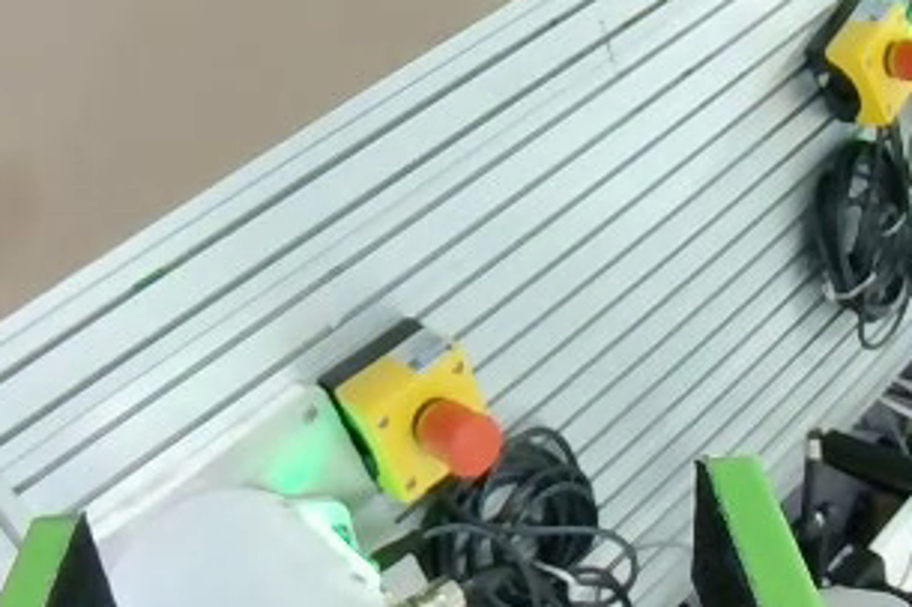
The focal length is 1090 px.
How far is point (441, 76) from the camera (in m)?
0.657
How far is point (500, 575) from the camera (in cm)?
72.6
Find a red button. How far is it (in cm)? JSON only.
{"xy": [461, 435], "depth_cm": 59.2}
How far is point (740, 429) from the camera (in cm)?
89.7
